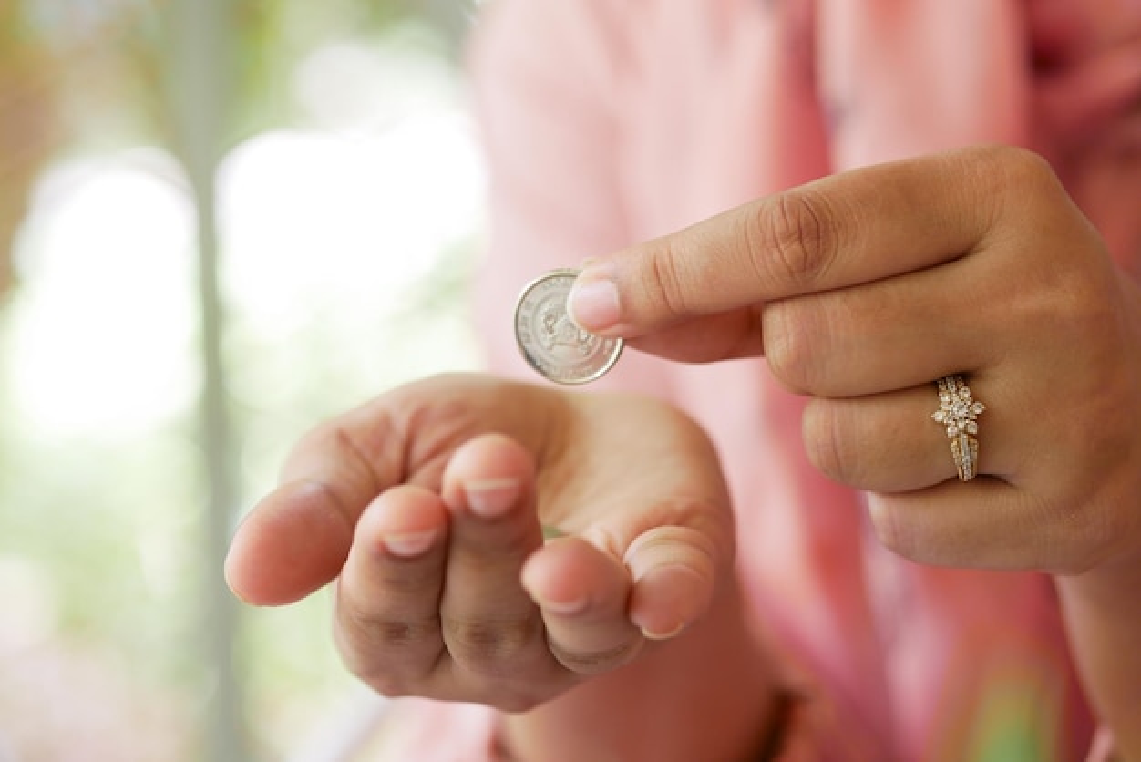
**Question:** What distance is there between the diamond ring located at (959,423) and the coin located at (560,334)?
A. 0.8 cm
B. 8.2 cm
C. 3.8 cm
D. 1.8 cm
**Answer:** B. 8.2 cm

**Question:** How far back from the lens is the diamond ring?
A. 16.7 cm
B. 55.1 cm
C. 30.4 cm
**Answer:** C. 30.4 cm

**Question:** Before I go further, how long is the coin located at (560,334)?
A. 2.3 cm
B. 4.3 cm
C. 8.0 cm
**Answer:** A. 2.3 cm

**Question:** What's the distance from my viewpoint to the coin located at (560,334)?
A. 17.1 cm
B. 67.9 cm
C. 34.1 cm
D. 135.2 cm
**Answer:** C. 34.1 cm

**Question:** The diamond ring, length end to end?
**Answer:** 1.8 cm

